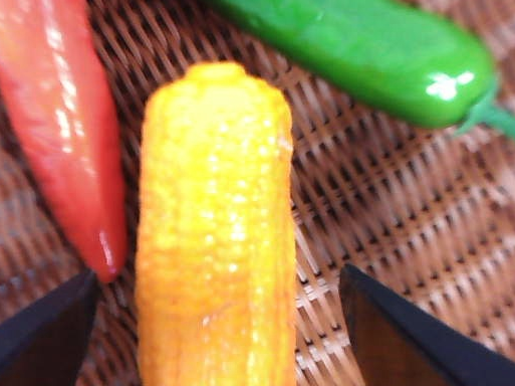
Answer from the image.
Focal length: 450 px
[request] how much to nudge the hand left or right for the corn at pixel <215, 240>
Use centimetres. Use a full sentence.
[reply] The horizontal offset in the image from the tool tip to the corn at pixel <215, 240> is 0.2 centimeters left.
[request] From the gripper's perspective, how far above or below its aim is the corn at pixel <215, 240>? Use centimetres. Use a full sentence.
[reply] To line the gripper up with the corn at pixel <215, 240> in its own frame, it must move 1.3 centimeters up.
